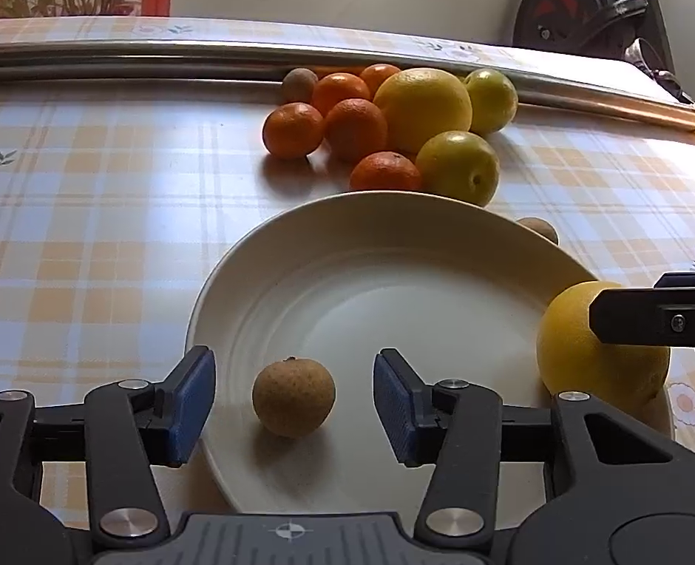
nearest pick (the point at x=273, y=18, the point at x=32, y=38) ... The point at x=32, y=38.
distance between the point at x=32, y=38 and the point at x=676, y=120 ... 0.618 m.
closer: the point at x=114, y=95 or the point at x=676, y=120 ... The point at x=114, y=95.
the point at x=271, y=75 z-depth ... 0.363 m.
the point at x=493, y=260 camera distance ... 0.265 m.
